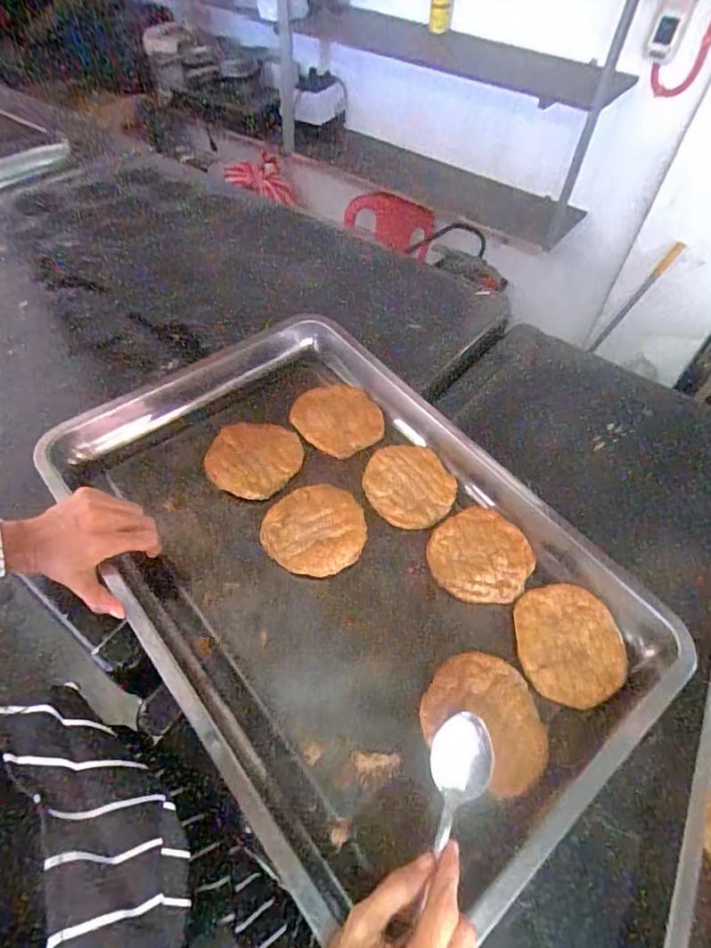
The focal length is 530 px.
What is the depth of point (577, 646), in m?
0.49
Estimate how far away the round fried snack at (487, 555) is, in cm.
54.8
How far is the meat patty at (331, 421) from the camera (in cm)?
64.3
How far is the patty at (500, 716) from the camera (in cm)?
46.1
